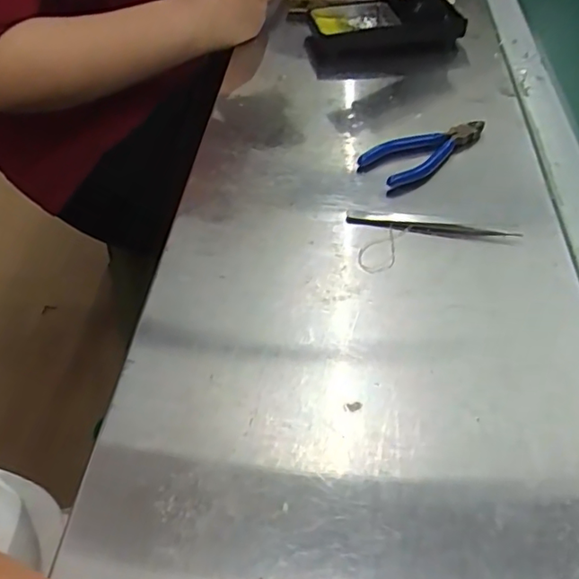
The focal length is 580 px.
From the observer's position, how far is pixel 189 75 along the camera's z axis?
0.661 m

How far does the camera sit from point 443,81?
0.628m

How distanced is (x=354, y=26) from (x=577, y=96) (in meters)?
0.696

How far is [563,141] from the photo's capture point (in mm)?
495

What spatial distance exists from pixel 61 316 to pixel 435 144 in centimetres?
107.3

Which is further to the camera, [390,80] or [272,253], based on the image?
[390,80]

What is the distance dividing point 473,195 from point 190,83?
36.0 cm

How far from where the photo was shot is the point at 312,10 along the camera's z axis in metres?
0.657

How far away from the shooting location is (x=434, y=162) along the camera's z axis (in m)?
0.487

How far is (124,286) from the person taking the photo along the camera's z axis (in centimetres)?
129.0

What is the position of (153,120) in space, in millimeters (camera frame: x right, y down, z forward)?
(-157, -195, 668)

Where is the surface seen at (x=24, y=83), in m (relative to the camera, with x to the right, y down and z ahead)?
(-0.287, -0.224, 0.627)

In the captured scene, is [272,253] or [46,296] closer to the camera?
[272,253]

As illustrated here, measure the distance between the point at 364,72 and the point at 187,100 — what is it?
20.1 centimetres

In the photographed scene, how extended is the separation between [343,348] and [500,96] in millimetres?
380

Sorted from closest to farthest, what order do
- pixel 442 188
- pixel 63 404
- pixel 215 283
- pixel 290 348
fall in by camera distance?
pixel 290 348 → pixel 215 283 → pixel 442 188 → pixel 63 404

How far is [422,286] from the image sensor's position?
0.400 metres

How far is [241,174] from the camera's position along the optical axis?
1.609ft

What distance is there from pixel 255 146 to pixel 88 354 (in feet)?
3.071

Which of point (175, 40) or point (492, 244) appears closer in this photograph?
point (492, 244)

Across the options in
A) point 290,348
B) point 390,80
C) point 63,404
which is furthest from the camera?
point 63,404

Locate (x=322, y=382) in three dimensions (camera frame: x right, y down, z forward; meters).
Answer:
(0.020, 0.056, 0.349)

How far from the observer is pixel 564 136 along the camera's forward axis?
0.497 meters
